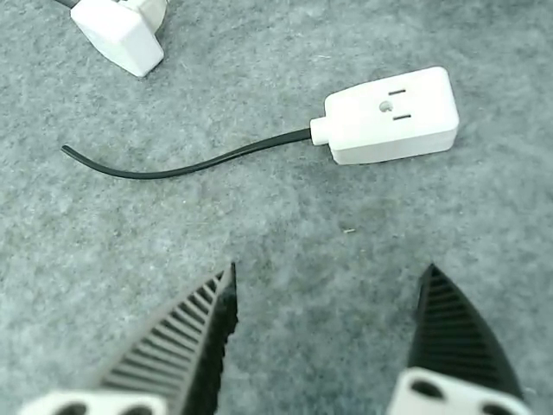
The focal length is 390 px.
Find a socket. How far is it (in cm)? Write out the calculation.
Pixel: (389, 117)
Edge pixels: (311, 138), (456, 104)
Apparent size = √((456 − 311)² + (138 − 104)²) = 149 px
Actual size ≈ 5.7 cm
Distance = focal length × actual size ÷ apparent size = 390 × 5.7 ÷ 149 = 14.9 cm
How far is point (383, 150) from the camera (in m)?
0.158
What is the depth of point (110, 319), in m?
0.168
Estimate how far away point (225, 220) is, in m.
0.174
